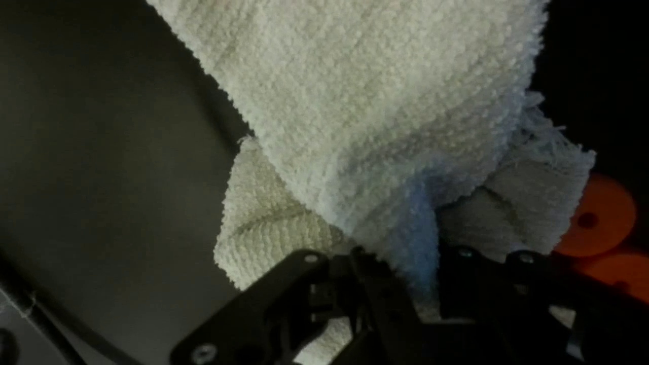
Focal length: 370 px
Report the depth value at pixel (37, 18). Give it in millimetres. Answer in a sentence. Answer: The depth is 165 mm.
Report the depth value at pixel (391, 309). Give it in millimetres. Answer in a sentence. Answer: The depth is 89 mm.
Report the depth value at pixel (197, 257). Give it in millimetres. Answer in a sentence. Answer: The depth is 208 mm.
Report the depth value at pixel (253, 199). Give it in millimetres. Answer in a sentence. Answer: The depth is 147 mm.
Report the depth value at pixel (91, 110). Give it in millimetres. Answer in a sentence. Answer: The depth is 180 mm.
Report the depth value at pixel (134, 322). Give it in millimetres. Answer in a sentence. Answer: The depth is 239 mm.
